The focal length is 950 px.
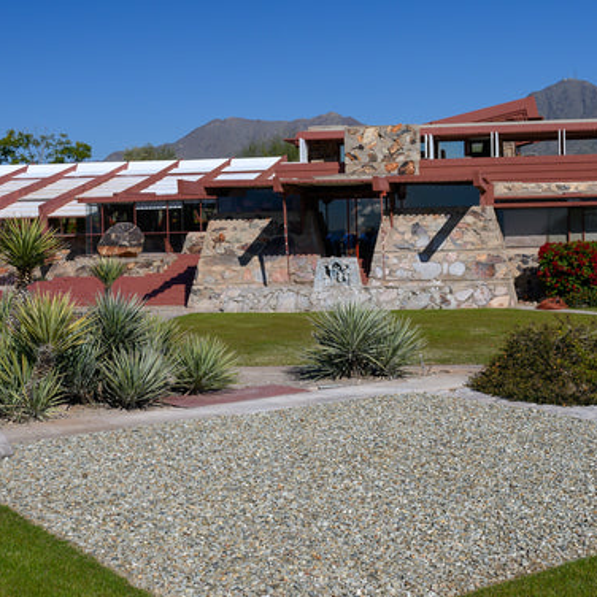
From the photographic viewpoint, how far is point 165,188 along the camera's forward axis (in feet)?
119

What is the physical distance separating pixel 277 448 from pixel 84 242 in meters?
29.1

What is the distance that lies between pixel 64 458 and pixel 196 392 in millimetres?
4078

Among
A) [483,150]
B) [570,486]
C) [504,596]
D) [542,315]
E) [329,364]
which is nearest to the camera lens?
[504,596]

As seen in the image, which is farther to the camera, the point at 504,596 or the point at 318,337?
the point at 318,337

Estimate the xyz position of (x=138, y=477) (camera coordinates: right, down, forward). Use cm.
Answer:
(-140, 157, 872)

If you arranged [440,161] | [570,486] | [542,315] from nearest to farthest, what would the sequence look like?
1. [570,486]
2. [542,315]
3. [440,161]

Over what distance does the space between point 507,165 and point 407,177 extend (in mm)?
3836

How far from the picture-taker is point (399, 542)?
682cm

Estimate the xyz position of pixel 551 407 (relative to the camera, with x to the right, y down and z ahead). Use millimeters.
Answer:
(3081, 1325, 11403)

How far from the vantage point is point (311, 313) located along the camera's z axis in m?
23.9

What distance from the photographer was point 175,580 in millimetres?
6318

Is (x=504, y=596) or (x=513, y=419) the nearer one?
(x=504, y=596)

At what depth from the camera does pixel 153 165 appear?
41276 mm

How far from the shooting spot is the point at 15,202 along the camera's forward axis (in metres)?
37.1

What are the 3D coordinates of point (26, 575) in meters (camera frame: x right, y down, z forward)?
(-1.64, 1.67, 6.08)

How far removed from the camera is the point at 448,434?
9.99 m

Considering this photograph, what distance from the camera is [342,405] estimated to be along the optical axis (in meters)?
11.7

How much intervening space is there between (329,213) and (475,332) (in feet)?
37.3

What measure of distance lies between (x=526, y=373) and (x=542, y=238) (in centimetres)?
1565

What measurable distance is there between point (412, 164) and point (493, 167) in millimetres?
2875

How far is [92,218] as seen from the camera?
36676 millimetres

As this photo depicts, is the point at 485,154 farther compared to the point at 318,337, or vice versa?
the point at 485,154
